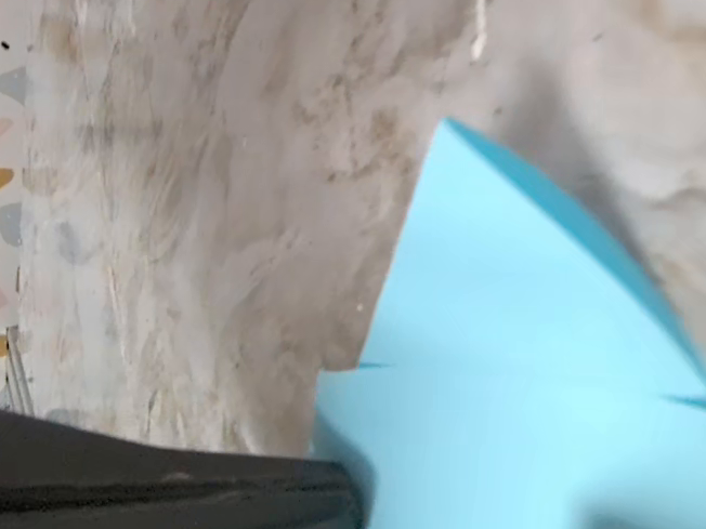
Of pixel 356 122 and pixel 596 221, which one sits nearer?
pixel 596 221

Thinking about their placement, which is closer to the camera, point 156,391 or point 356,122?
point 356,122

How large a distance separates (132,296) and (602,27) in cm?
27.5

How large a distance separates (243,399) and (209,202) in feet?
0.190

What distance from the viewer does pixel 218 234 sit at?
232mm

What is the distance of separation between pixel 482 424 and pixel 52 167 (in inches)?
18.24

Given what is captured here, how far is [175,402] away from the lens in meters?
0.278

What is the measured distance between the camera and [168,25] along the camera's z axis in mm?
277

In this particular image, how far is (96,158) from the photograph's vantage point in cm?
39.6

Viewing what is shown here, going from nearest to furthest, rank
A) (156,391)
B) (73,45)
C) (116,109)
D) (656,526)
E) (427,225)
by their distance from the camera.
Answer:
(656,526), (427,225), (156,391), (116,109), (73,45)

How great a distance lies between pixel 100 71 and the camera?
1.267 ft

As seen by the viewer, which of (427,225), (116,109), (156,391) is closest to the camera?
(427,225)

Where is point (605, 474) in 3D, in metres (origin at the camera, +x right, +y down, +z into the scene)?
(0.032, 0.025, 0.090)

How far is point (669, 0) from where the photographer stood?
0.078 m

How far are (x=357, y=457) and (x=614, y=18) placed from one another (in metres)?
0.092

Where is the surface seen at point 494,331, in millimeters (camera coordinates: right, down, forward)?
(21, 9, 105)

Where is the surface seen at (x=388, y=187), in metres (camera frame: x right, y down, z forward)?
(0.008, -0.014, 0.140)

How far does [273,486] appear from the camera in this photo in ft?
0.477

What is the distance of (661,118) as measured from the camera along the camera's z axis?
0.080m

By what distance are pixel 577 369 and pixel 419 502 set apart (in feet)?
0.156

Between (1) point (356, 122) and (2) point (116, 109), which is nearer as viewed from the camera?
(1) point (356, 122)

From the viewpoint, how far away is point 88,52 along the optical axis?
41.4 cm

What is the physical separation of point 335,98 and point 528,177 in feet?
0.244
